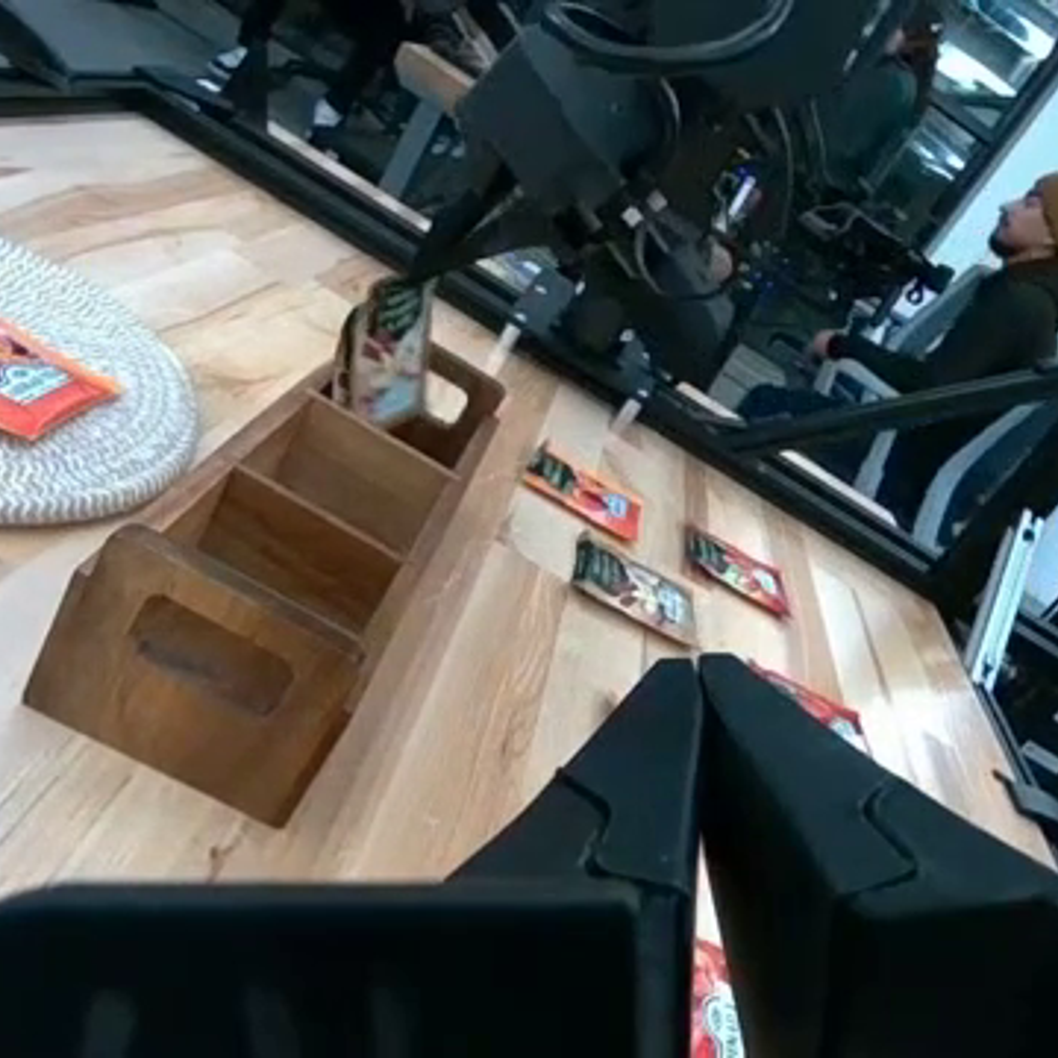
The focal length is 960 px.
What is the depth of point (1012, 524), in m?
0.773
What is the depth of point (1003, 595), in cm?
74.7
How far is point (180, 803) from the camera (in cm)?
25.9
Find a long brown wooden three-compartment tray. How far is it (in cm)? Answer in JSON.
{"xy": [233, 606], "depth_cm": 23.6}
